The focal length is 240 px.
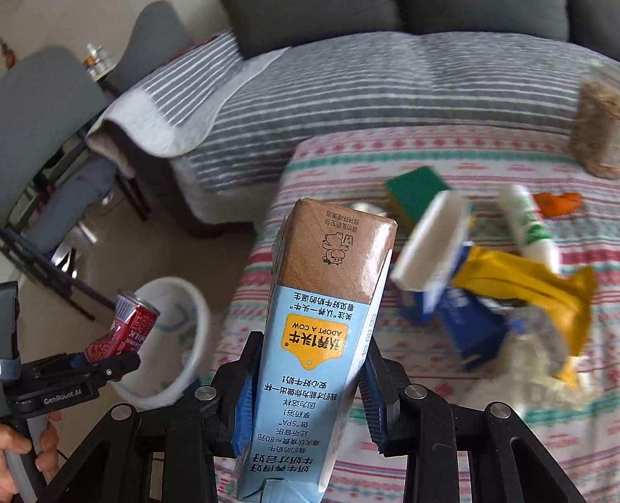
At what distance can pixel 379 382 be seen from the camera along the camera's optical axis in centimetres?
7.7

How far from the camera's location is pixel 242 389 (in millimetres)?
74

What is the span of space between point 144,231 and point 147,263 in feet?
0.810

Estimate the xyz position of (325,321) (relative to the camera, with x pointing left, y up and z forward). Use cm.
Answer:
(-0.6, -2.2, 8.6)

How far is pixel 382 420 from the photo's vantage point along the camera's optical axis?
0.064 meters

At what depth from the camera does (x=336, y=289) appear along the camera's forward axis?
0.087 metres

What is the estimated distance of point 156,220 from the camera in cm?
111.4

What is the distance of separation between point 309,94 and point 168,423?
1.466 feet

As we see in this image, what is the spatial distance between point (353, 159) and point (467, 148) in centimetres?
15.4

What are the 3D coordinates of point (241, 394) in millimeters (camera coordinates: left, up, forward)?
(20, -43, 72)

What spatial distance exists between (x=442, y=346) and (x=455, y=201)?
0.117 meters

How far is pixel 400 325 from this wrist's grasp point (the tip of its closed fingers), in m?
0.111

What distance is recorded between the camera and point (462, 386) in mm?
161

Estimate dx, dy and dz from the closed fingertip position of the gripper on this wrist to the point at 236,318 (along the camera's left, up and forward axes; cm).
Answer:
(7.3, -2.8, 13.0)

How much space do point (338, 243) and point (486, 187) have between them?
0.252 metres

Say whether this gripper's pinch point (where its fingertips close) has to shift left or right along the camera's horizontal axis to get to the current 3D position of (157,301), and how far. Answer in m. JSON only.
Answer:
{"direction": "left", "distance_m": 0.260}

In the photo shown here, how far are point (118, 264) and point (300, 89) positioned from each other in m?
1.122

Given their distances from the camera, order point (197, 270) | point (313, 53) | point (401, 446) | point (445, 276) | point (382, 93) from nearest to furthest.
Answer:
point (401, 446), point (445, 276), point (382, 93), point (313, 53), point (197, 270)

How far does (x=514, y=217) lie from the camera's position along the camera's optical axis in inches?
7.44

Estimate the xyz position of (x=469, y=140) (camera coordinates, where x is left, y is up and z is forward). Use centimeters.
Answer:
(-21.4, 15.1, 27.8)

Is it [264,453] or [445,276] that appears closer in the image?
[264,453]

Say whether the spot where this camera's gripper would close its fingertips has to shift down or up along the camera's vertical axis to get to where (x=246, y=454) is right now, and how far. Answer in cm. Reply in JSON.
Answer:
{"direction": "down", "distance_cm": 4.1}

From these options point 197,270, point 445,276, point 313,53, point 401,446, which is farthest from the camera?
point 197,270

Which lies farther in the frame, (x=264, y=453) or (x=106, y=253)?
(x=106, y=253)

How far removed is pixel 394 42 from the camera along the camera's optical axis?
1.438 feet

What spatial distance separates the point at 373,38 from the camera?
0.474 m

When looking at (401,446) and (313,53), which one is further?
(313,53)
